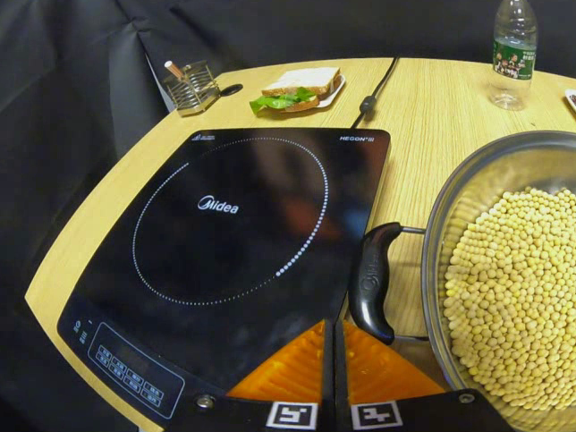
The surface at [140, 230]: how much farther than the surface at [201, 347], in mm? The surface at [140, 230] is 93mm farther back.
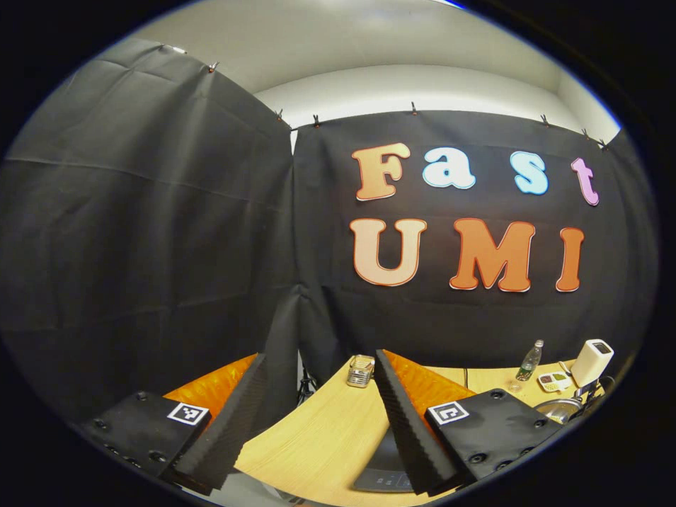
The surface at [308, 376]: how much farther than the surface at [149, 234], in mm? The surface at [308, 376] is 678mm farther back.
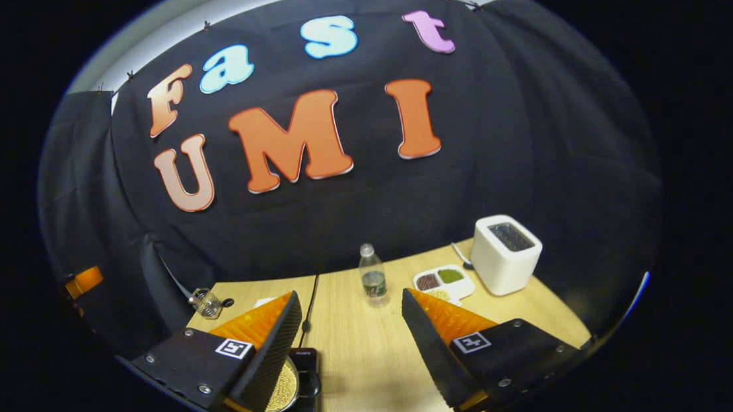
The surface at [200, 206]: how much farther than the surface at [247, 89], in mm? The surface at [200, 206] is 107mm farther back.
